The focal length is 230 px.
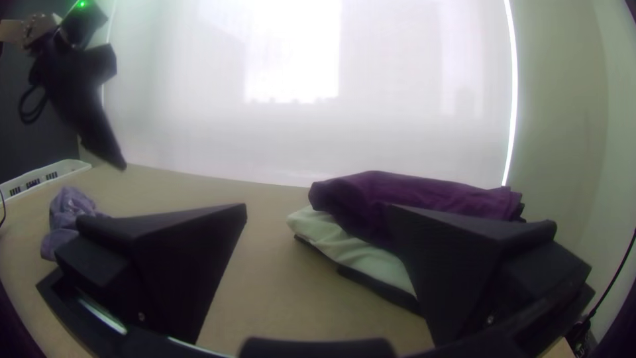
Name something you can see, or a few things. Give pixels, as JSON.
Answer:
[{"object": "shirt", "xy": [70, 215]}]

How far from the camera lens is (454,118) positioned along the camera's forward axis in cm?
60.4

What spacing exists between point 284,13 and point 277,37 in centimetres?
8.5

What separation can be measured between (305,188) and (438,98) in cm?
46.7

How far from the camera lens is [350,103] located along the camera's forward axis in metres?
0.643

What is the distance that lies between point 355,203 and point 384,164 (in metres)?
0.415

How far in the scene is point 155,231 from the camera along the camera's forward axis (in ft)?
0.151

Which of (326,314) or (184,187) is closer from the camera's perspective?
(326,314)

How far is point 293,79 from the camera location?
25.61 inches

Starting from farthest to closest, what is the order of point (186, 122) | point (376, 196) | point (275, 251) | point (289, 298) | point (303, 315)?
1. point (186, 122)
2. point (275, 251)
3. point (376, 196)
4. point (289, 298)
5. point (303, 315)

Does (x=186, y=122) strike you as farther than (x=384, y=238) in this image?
Yes

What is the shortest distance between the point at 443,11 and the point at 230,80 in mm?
727

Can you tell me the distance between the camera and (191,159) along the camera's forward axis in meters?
0.750

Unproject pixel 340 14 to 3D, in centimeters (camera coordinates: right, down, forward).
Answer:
(6.5, -41.2, 59.3)

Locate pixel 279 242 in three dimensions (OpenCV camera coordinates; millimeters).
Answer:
(-61, 140, 330)

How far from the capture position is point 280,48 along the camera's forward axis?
0.636m

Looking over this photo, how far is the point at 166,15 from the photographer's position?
2.154 ft

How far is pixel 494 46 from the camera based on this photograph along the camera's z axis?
0.530m
